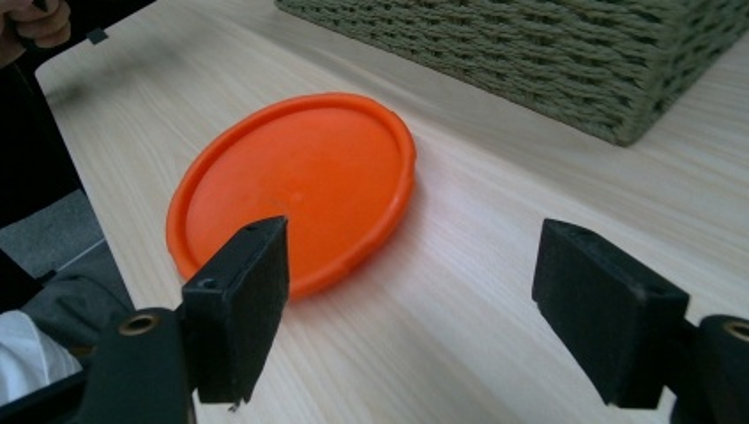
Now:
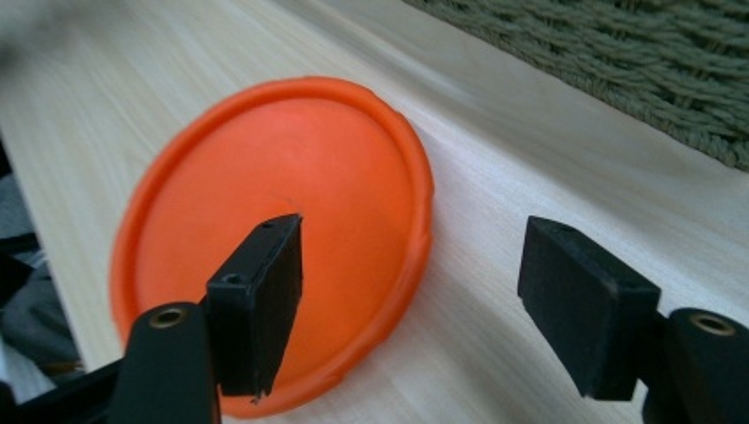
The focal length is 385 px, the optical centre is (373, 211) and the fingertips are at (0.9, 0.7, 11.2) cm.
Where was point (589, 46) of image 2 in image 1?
[519, 70]
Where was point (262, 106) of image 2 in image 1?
[282, 117]
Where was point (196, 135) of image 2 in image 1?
[229, 141]
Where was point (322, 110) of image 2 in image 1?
[331, 117]
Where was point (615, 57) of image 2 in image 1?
[535, 75]
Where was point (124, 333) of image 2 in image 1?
[181, 277]
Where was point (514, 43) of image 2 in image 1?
[473, 75]
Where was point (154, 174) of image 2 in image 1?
[195, 170]
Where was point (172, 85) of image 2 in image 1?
[214, 109]
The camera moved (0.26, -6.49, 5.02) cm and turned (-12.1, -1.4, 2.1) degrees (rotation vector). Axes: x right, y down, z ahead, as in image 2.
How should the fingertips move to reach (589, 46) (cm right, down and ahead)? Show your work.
Same point in image 1: (519, 70)
Lens distortion: small
Without the rotation = (519, 70) rotated by (12.1, 1.4, -2.1) degrees = (539, -40)
Shift in y = -40 - 46 = -86 px
Pixels from centre = -40 - 211 = -251 px
Depth = (focal length * move down - pixels from centre * move ahead) / shift = (385 * (-6.49) - (-251) * 5.02) / (-86) = (-2498.65 - (-1260.02)) / (-86) = -1238.63 / (-86) = 14.4 cm
Right of the camera = (x - centre x) * depth / focal length = (589 - 373) * 14.4 / 385 = 8.1 cm
Down from the camera = (y - centre y) * depth / focal length = (46 - 211) * 14.4 / 385 = -6.2 cm
Offset = (right, down, depth) - fingertips = (8.1, -6.2, 14.4) - (0.9, 0.7, 11.2) = (7.2, -6.9, 3.2) cm
Between the fingers? no
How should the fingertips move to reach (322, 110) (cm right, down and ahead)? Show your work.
Same point in image 1: (331, 117)
Lens distortion: small
Without the rotation = (331, 117) rotated by (12.1, 1.4, -2.1) degrees = (332, 27)
Shift in y = 27 - 110 = -83 px
Pixels from centre = 27 - 211 = -184 px
Depth = (focal length * move down - pixels from centre * move ahead) / shift = (385 * (-6.49) - (-184) * 5.02) / (-83) = (-2498.65 - (-923.68)) / (-83) = -1574.97 / (-83) = 19.0 cm
Right of the camera = (x - centre x) * depth / focal length = (322 - 373) * 19.0 / 385 = -2.5 cm
Down from the camera = (y - centre y) * depth / focal length = (110 - 211) * 19.0 / 385 = -5.0 cm
Offset = (right, down, depth) - fingertips = (-2.5, -5.0, 19.0) - (0.9, 0.7, 11.2) = (-3.4, -5.7, 7.8) cm
Between the fingers? no
